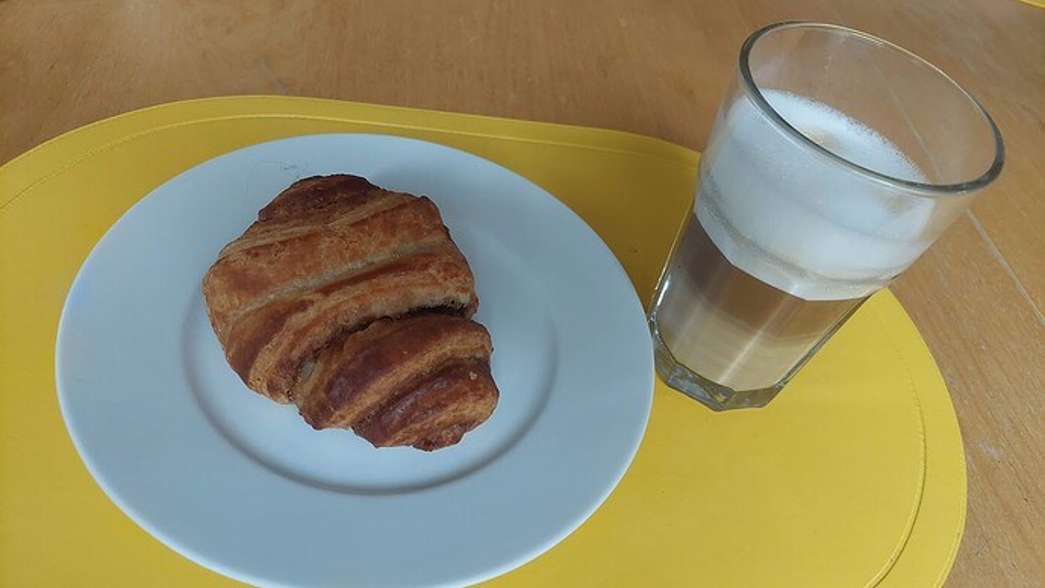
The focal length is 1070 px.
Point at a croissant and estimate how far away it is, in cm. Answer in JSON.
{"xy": [355, 314], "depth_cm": 36.7}
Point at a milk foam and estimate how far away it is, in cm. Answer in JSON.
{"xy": [811, 200], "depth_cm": 34.3}
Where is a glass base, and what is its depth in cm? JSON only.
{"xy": [703, 384], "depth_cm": 42.2}
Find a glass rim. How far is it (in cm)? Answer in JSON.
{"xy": [845, 161], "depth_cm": 33.2}
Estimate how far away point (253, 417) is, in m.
0.367
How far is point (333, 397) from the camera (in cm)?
35.3
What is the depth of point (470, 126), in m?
0.502
